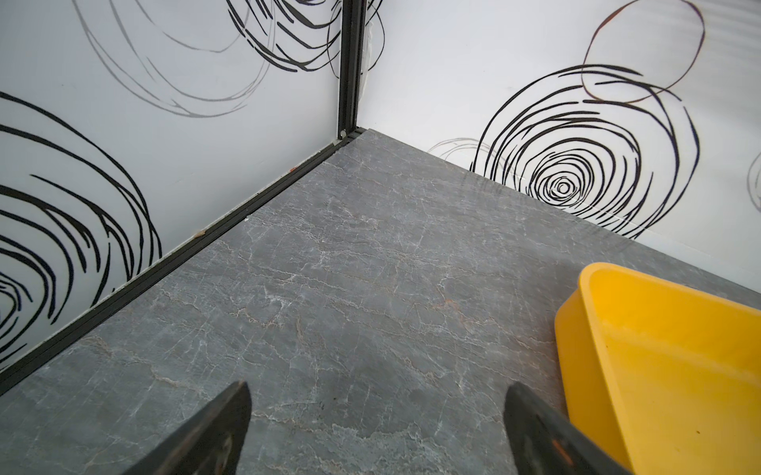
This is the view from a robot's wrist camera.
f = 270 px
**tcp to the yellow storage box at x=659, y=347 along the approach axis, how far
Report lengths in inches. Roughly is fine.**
6 in in the pointing direction.

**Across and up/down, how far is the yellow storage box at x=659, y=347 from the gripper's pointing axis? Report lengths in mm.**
Move 310 mm to the right and 142 mm down.

